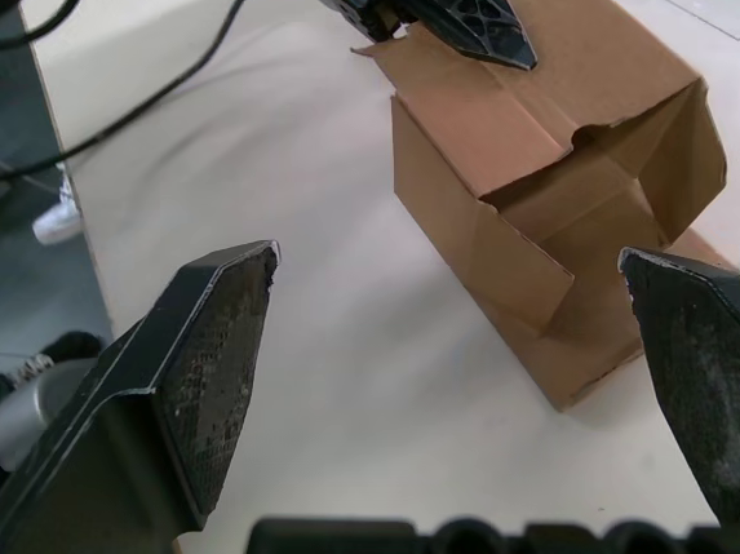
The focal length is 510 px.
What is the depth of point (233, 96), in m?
0.315
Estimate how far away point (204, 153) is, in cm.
29.3
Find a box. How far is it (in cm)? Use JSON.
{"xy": [612, 94], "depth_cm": 17.8}
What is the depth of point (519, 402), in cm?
19.9
